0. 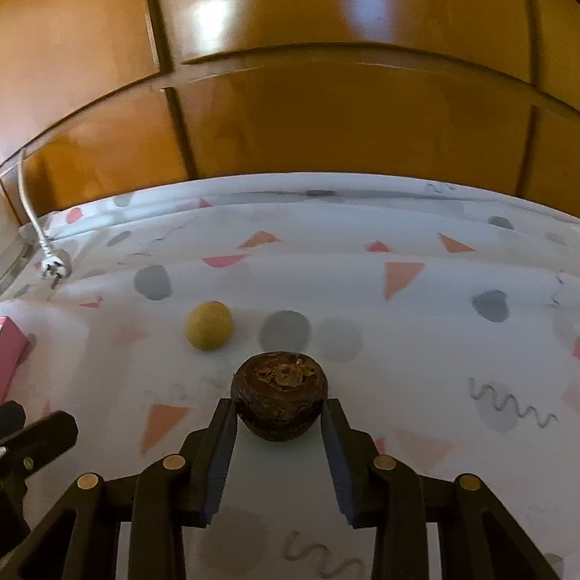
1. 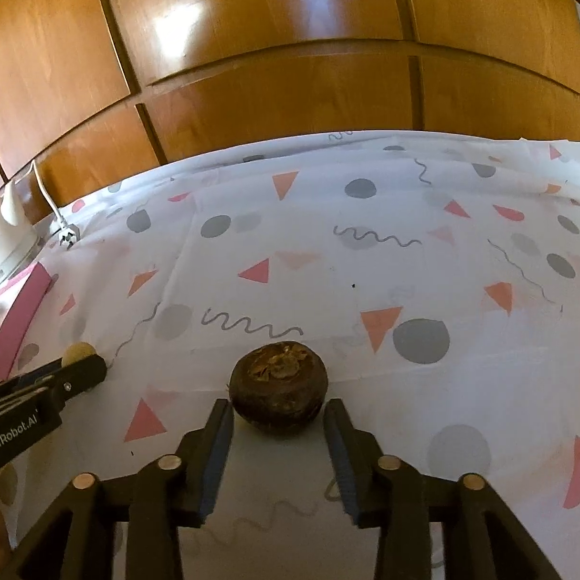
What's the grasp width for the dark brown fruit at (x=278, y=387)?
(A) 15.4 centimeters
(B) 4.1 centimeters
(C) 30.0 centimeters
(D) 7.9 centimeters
B
